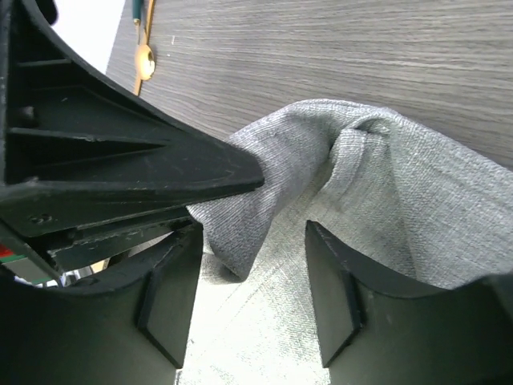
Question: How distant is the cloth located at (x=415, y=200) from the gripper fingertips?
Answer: 74 mm

